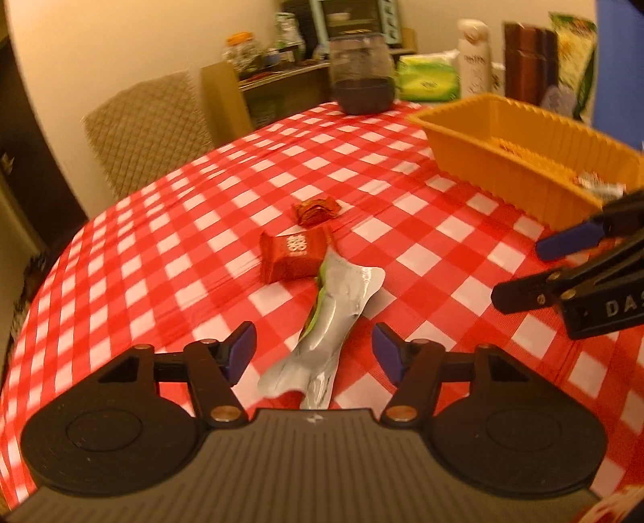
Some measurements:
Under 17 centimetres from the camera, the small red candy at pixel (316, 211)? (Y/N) N
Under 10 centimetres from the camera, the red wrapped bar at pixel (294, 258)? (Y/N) N
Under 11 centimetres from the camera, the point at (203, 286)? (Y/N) N
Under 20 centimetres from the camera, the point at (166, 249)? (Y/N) N
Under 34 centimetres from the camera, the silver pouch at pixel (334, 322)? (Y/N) Y
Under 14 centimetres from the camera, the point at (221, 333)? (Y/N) N
